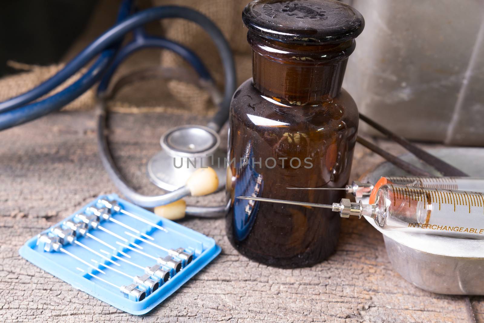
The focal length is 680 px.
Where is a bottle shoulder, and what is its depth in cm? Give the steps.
Location: (290, 111)
Endpoints: (230, 105), (357, 113)
Apparent size = sqrt((357 - 230)^2 + (113 - 105)^2) = 127 px
Real size ≈ 5.7 cm
Distance = focal length * real size / apparent size = 680 * 5.7 / 127 = 30.5 cm
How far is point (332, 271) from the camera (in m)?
0.335
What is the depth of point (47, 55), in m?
0.555
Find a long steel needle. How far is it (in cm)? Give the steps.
Location: (285, 202)
Endpoints: (237, 197), (332, 206)
Apparent size = sqrt((332 - 237)^2 + (206 - 197)^2) = 95 px
Real size ≈ 4.3 cm
Distance = focal length * real size / apparent size = 680 * 4.3 / 95 = 30.8 cm
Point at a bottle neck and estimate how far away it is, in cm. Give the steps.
Location: (299, 69)
Endpoints: (252, 65), (344, 73)
Apparent size = sqrt((344 - 252)^2 + (73 - 65)^2) = 92 px
Real size ≈ 4.0 cm
Distance = focal length * real size / apparent size = 680 * 4.0 / 92 = 29.6 cm
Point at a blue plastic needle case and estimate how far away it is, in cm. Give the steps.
Location: (120, 254)
Endpoints: (21, 246), (212, 259)
Apparent size = sqrt((212 - 21)^2 + (259 - 246)^2) = 191 px
Real size ≈ 9.3 cm
Distance = focal length * real size / apparent size = 680 * 9.3 / 191 = 33.1 cm
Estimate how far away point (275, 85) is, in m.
0.302
